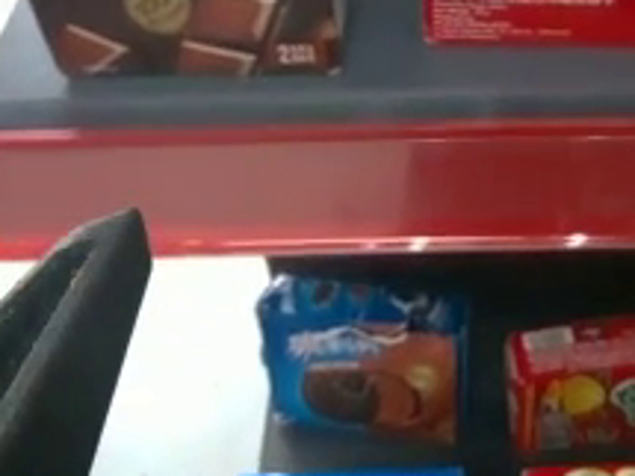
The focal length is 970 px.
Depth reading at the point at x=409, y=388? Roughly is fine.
The distance between the lens and the point at x=409, y=388 is 0.62 meters.
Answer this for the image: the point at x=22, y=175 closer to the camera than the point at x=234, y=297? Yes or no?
yes
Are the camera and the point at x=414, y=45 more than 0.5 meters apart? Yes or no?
no
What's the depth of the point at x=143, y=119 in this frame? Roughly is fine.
From the lens, the point at x=143, y=119 is about 0.30 meters away.
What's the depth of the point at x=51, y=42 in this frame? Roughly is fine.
The camera is separated from the point at x=51, y=42 by 0.30 meters.
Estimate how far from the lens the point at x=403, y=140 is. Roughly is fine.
The distance between the camera and the point at x=403, y=140 comes out to 0.28 meters.
